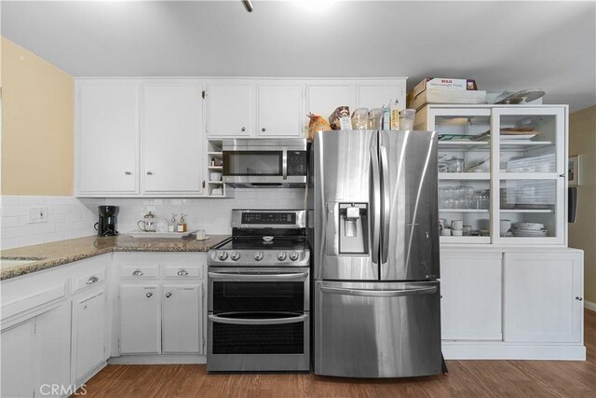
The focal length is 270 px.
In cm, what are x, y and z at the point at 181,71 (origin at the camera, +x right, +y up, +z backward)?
(-103, 112, -237)

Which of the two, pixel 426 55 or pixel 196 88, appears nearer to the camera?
pixel 426 55

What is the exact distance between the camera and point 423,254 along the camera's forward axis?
6.15 ft

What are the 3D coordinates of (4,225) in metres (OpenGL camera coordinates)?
(-2.04, -0.18, -1.88)

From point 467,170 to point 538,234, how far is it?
2.53 ft

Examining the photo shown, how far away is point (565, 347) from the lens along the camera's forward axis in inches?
86.0

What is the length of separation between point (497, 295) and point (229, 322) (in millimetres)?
2138

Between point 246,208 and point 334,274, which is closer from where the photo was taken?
point 334,274

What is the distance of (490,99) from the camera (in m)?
2.68

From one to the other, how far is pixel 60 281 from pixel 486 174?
3.15m

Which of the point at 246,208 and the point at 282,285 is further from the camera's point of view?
the point at 246,208

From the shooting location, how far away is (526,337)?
2189mm

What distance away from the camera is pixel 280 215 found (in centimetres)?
257

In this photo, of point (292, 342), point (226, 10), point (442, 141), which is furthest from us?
point (442, 141)

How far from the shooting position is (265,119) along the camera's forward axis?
247cm

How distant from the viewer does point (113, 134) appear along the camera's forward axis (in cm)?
247

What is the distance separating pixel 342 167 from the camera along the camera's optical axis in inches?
74.6

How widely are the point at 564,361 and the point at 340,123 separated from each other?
103 inches

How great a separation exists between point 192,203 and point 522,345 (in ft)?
10.4

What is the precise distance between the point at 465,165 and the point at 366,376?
1997mm

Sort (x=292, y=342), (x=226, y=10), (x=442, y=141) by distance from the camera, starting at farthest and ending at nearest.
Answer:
(x=442, y=141) > (x=292, y=342) > (x=226, y=10)

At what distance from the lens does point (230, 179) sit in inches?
90.6

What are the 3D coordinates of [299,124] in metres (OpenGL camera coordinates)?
(0.01, 0.68, -2.46)
